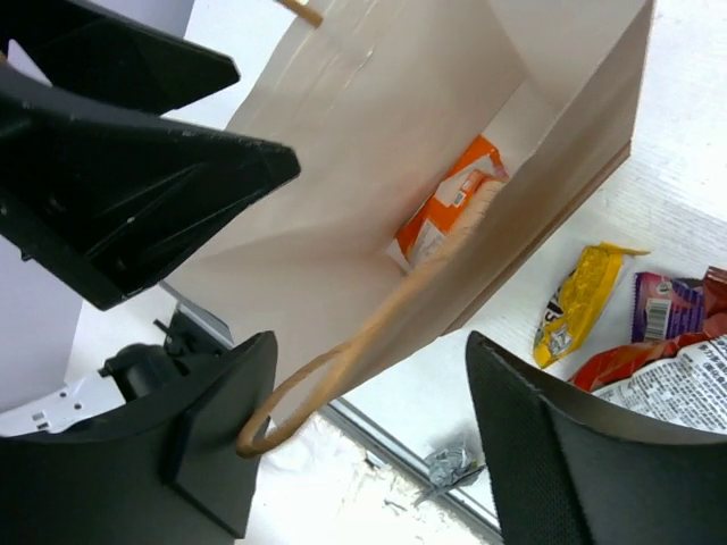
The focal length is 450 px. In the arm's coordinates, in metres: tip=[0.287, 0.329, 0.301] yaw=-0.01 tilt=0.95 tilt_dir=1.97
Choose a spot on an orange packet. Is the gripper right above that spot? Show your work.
Orange packet: at (425, 232)
Spot straight below the gripper: (525, 289)
Error right in the picture ≈ -0.077 m
Error up in the picture ≈ 0.050 m
Picture right, in the arm's axes = (cos(yaw), sin(yaw)) = (cos(-0.01), sin(-0.01)) = (1.000, -0.010)
Picture up, in the arm's axes = (-sin(yaw), cos(yaw)) = (0.010, 1.000)
Move = error right × picture right + error up × picture up = -0.077 × (1.000, -0.010) + 0.050 × (0.010, 1.000) = (-0.076, 0.051) m
Goal = tip + move = (0.287, 0.329) + (-0.076, 0.051) = (0.211, 0.380) m
Distance to move = √((-0.076)² + 0.051²) = 0.092 m
Lined up (within 0.02 m)? 0.092 ≥ 0.02, so no
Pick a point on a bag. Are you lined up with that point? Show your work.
Bag: at (382, 93)
Spot straight below the gripper: (525, 289)
Error right in the picture ≈ -0.051 m
Error up in the picture ≈ 0.123 m
Picture right, in the arm's axes = (cos(yaw), sin(yaw)) = (cos(-0.01), sin(-0.01)) = (1.000, -0.010)
Picture up, in the arm's axes = (-sin(yaw), cos(yaw)) = (0.010, 1.000)
Move = error right × picture right + error up × picture up = -0.051 × (1.000, -0.010) + 0.123 × (0.010, 1.000) = (-0.050, 0.124) m
Goal = tip + move = (0.287, 0.329) + (-0.050, 0.124) = (0.237, 0.453) m
Distance to move = √((-0.050)² + 0.124²) = 0.134 m
Lined up (within 0.02 m)? 0.134 ≥ 0.02, so no
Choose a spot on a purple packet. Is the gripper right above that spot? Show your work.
Purple packet: at (670, 303)
Spot straight below the gripper: (525, 289)
Error right in the picture ≈ 0.107 m
Error up in the picture ≈ -0.005 m
Picture right, in the arm's axes = (cos(yaw), sin(yaw)) = (cos(-0.01), sin(-0.01)) = (1.000, -0.010)
Picture up, in the arm's axes = (-sin(yaw), cos(yaw)) = (0.010, 1.000)
Move = error right × picture right + error up × picture up = 0.107 × (1.000, -0.010) + (-0.005) × (0.010, 1.000) = (0.107, -0.006) m
Goal = tip + move = (0.287, 0.329) + (0.107, -0.006) = (0.394, 0.323) m
Distance to move = √(0.107² + (-0.006)²) = 0.107 m
Lined up (within 0.02 m)? 0.107 ≥ 0.02, so no
